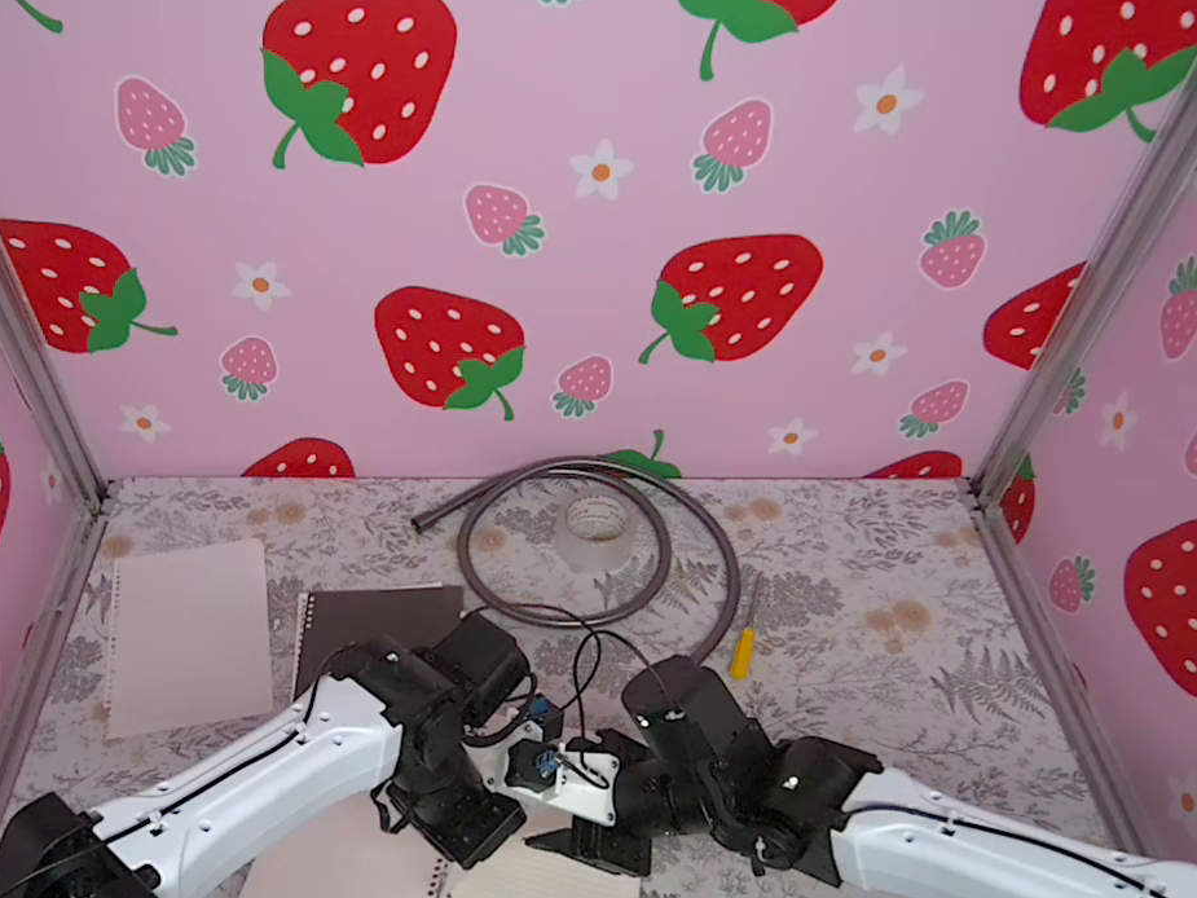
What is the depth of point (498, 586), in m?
1.134
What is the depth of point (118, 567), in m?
1.152
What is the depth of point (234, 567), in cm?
115.2
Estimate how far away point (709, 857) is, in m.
0.920
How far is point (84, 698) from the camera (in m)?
1.037
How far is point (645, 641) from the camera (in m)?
1.085
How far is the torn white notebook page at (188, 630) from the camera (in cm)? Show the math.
Real span ≈ 18.0 cm
Edge pixels: (110, 633), (267, 628)
Span in the image = √((267 - 110)² + (633 - 628)²) = 157 px
Focal length ≈ 940 px
Depth = focal length × real span / span in the image = 940 × 18.0 / 157 = 107.8 cm
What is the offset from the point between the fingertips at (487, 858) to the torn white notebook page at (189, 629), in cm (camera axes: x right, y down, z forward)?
-34.7, -18.0, 28.5
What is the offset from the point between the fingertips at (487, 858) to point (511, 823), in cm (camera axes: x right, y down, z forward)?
1.9, -5.4, -9.1
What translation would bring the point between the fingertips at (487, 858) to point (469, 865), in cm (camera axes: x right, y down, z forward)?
-1.3, -2.7, -10.5
